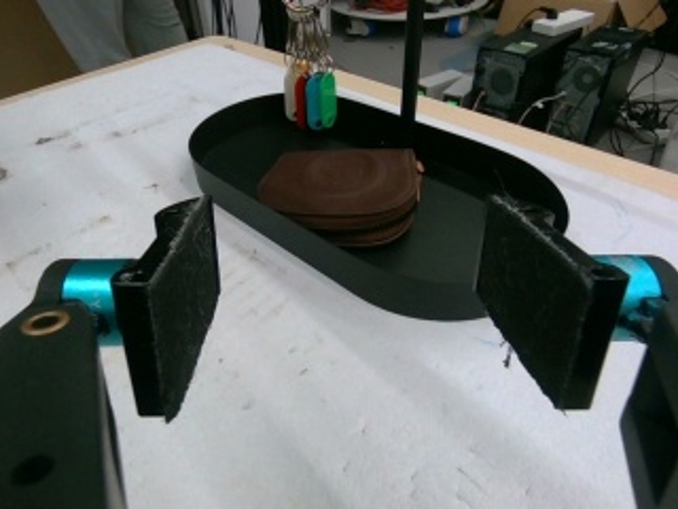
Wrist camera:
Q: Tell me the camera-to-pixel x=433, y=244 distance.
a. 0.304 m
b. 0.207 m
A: a.
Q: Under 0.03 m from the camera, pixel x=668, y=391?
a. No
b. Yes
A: a.
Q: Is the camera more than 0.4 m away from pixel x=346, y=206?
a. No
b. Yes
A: a.
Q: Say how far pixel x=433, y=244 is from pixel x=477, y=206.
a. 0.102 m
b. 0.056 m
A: b.
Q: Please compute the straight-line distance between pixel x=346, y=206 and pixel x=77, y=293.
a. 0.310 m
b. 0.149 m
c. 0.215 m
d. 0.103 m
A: c.
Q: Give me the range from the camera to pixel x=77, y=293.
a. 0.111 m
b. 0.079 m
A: b.
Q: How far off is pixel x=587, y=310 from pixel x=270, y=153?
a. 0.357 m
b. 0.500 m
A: a.
